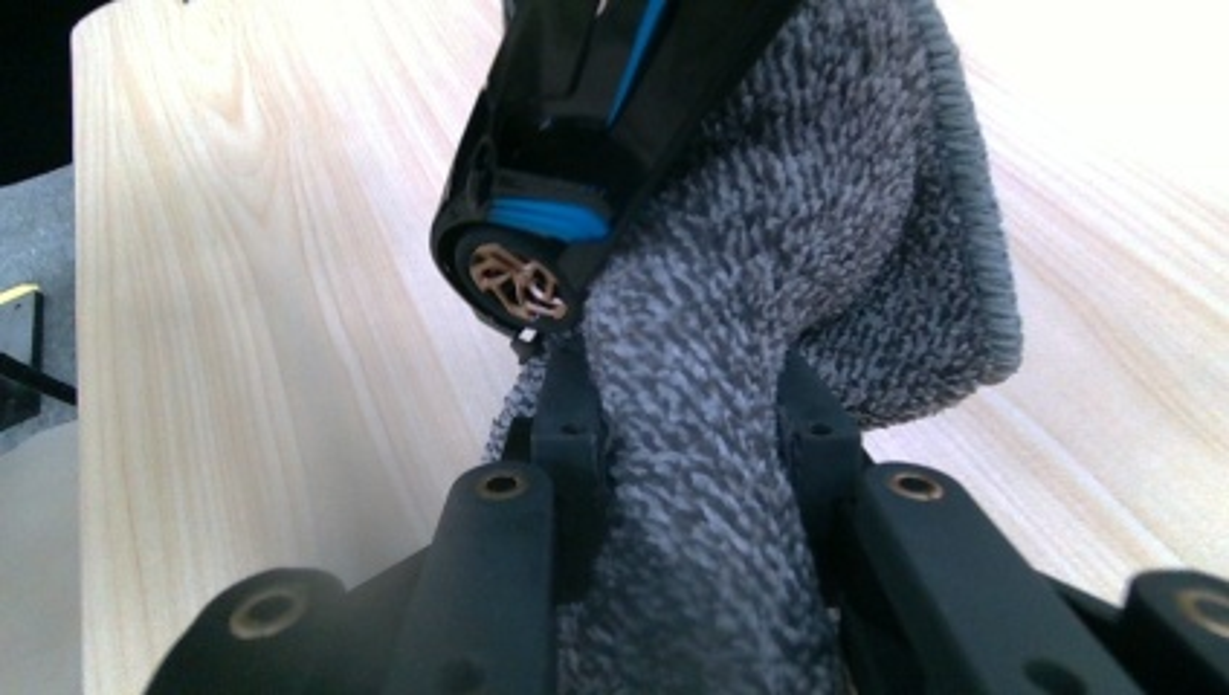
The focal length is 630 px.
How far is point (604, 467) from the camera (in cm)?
7.4
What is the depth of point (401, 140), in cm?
25.1
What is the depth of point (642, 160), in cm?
8.3
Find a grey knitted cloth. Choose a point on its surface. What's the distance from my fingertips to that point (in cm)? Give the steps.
Where the fingertips would meet: pixel (663, 383), depth ~ 11.2 cm
Grey knitted cloth: pixel (813, 241), depth ~ 8.2 cm
Ahead = object depth - fingertip depth = 8.2 - 11.2 = -3.0 cm
Right of the fingertips ~ 1.7 cm
Down from the fingertips ~ -2.0 cm
Total distance = sqrt(ahead**2 + right**2 + down**2) = sqrt((-3.0)**2 + 1.7**2 + (-2.0)**2) = 4.0 cm
